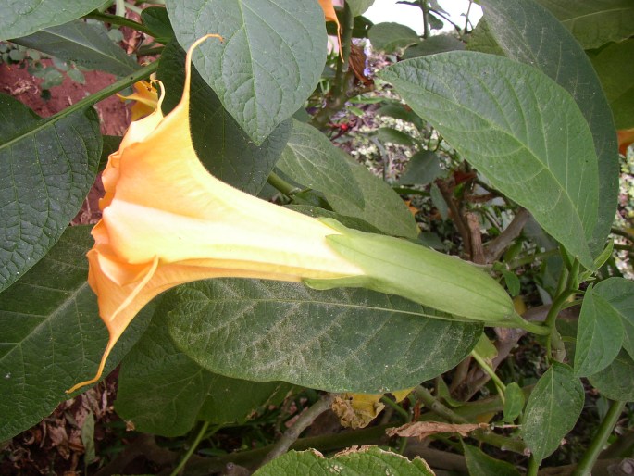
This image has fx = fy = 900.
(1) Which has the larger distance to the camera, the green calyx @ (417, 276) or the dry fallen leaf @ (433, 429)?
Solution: The dry fallen leaf.
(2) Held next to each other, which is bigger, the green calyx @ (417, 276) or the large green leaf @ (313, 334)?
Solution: The large green leaf.
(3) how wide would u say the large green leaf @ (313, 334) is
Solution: 57 mm.
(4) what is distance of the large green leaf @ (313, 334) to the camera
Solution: 556 mm.
